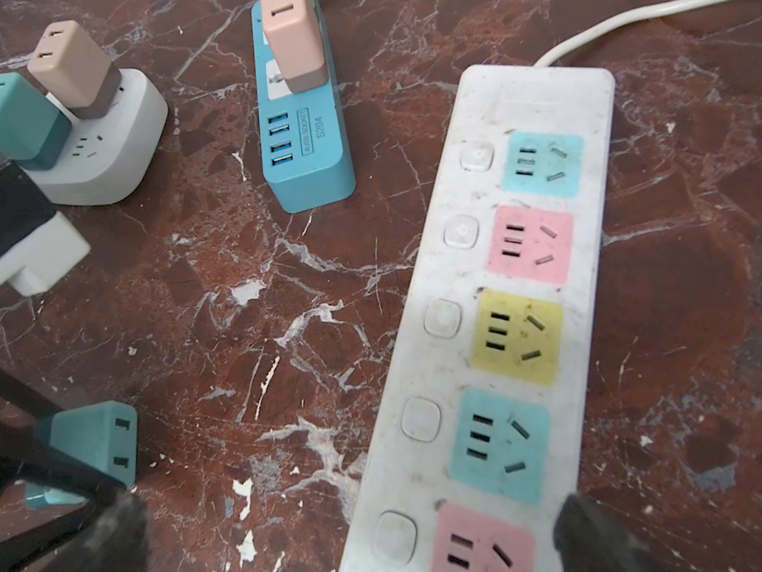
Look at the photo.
Along the image's vertical axis, the long white power strip is displaced from the pink socket in this direction: up.
To come in line with the gripper, the long white power strip has to travel across the image to the left.
to line up with the gripper, the pink socket should go in the frame to the left.
